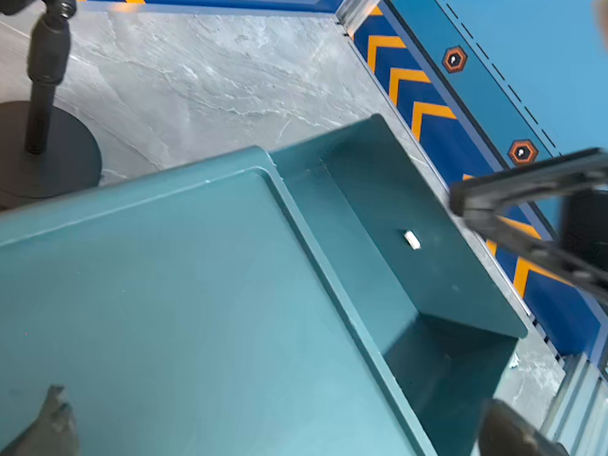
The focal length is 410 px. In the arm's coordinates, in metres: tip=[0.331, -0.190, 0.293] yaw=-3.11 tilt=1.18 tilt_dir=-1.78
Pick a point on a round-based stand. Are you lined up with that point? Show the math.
Round-based stand: pixel (5, 176)
Spot straight below the gripper: (196, 451)
Gap right in the picture ≈ -0.118 m
Gap up in the picture ≈ 0.198 m
Picture right, in the arm's axes = (cos(yaw), sin(yaw)) = (cos(-3.11), sin(-3.11)) = (-1.000, -0.032)
Picture up, in the arm's axes = (-sin(yaw), cos(yaw)) = (0.032, -1.000)
Move = gap right × picture right + gap up × picture up = -0.118 × (-1.000, -0.032) + 0.198 × (0.032, -1.000) = (0.124, -0.194) m
Target = tip + move = (0.331, -0.190) + (0.124, -0.194) = (0.455, -0.384) m
Distance to move = √(0.124² + (-0.194)²) = 0.230 m
Lined up (within 0.02 m)? 0.230 ≥ 0.02, so no
